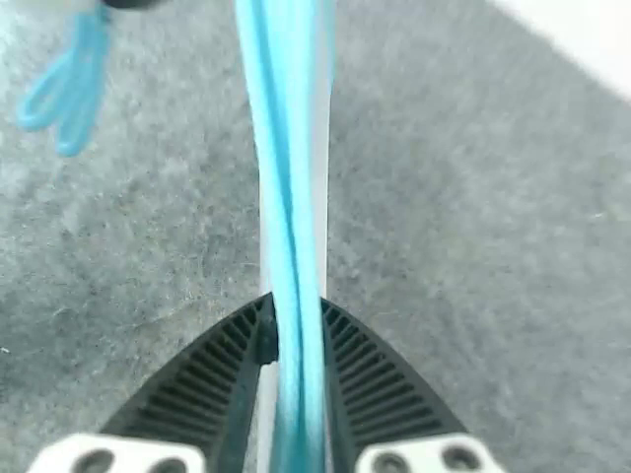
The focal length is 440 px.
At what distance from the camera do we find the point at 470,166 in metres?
0.364

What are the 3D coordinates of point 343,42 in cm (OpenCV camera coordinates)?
(1.5, -16.2, 37.1)

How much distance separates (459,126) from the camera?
373mm

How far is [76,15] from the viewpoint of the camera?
0.327 m

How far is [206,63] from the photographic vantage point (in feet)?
1.110

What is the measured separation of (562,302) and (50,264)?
36.0cm

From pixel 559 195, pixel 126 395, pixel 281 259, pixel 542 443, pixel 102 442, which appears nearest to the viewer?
pixel 102 442

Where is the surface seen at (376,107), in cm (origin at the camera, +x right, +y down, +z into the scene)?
(4.1, -10.5, 36.1)

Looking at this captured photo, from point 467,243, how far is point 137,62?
28.1 cm

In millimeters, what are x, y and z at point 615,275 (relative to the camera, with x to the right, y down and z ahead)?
(235, 31, 360)

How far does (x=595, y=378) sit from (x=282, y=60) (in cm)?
32.8

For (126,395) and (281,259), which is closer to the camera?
(281,259)

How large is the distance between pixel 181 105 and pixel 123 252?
0.115 meters

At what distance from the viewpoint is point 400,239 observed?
1.084ft

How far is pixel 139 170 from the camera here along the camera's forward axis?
0.304 meters

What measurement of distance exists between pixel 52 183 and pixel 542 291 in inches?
14.01

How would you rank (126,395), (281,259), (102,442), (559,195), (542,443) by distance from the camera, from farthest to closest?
(559,195) > (542,443) > (126,395) > (281,259) > (102,442)

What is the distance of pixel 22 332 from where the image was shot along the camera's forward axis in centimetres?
26.3

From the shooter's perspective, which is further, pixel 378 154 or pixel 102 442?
pixel 378 154

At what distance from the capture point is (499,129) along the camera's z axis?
15.00 inches

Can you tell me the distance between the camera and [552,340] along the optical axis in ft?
1.090

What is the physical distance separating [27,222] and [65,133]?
0.212 ft
